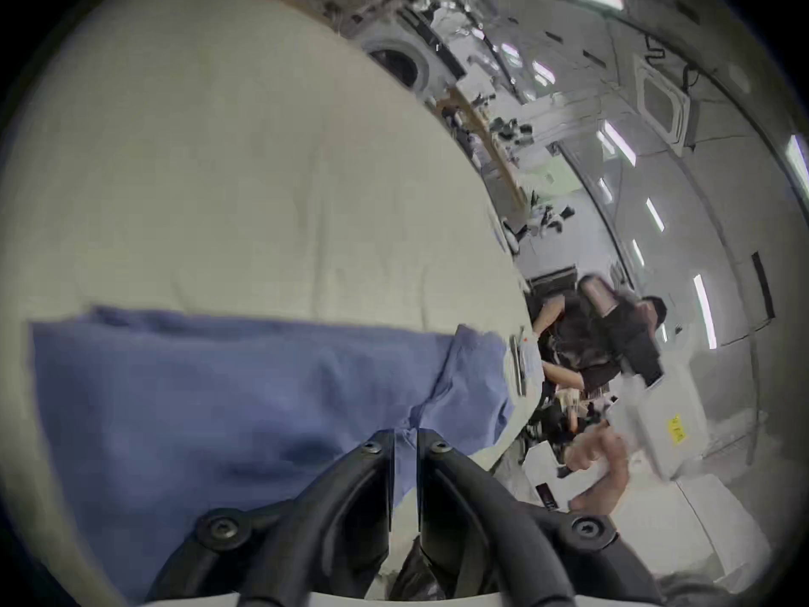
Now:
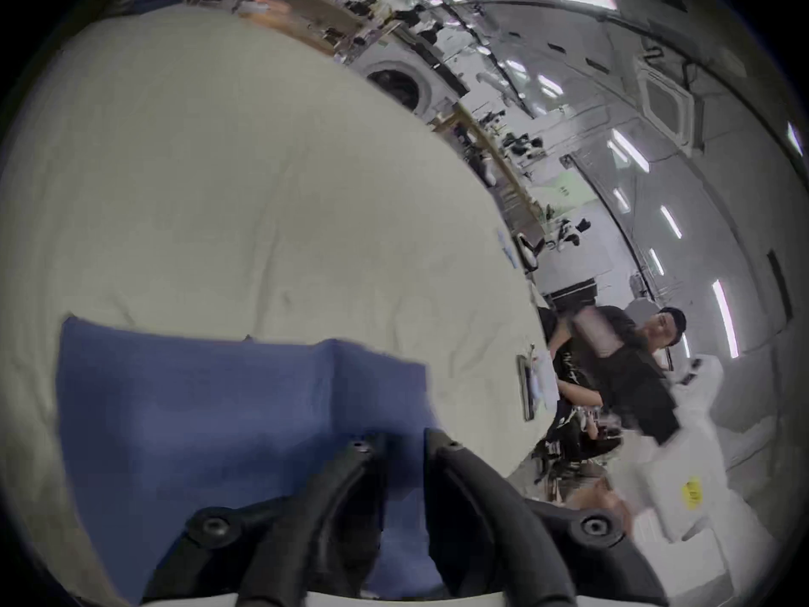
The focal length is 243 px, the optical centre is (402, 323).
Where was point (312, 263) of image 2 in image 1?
[353, 241]
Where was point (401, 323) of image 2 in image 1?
[425, 301]
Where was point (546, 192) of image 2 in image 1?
[532, 178]
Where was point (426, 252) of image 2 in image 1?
[438, 235]
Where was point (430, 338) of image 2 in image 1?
[447, 315]
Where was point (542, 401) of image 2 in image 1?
[530, 379]
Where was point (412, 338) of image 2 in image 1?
[434, 314]
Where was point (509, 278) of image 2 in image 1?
[500, 262]
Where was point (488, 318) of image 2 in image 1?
[487, 299]
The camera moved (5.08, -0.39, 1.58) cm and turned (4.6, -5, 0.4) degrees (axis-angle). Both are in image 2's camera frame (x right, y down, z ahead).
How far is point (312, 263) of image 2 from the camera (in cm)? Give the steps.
Match in image 1: (353, 241)
Lens distortion: small
Without the rotation = (353, 241) rotated by (-4.6, 5, -0.4) degrees = (375, 263)
Parallax in x = 375 - 312 = 63 px
Pixels from centre = 375 - 402 = -27 px
Depth = (focal length · move right - pixels from centre · move ahead) / parallax = (243 · 5.08 - (-27) · 1.58) / 63 = (1234.44 - (-42.66)) / 63 = 1277.1 / 63 = 20.3 cm
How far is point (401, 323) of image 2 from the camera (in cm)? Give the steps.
Match in image 1: (425, 301)
Lens distortion: small
Without the rotation = (425, 301) rotated by (-4.6, 5, -0.4) degrees = (446, 320)
Parallax in x = 446 - 401 = 45 px
Pixels from centre = 446 - 402 = 44 px
Depth = (focal length · move right - pixels from centre · move ahead) / parallax = (243 · 5.08 - 44 · 1.58) / 45 = (1234.44 - 69.52) / 45 = 1164.92 / 45 = 25.9 cm
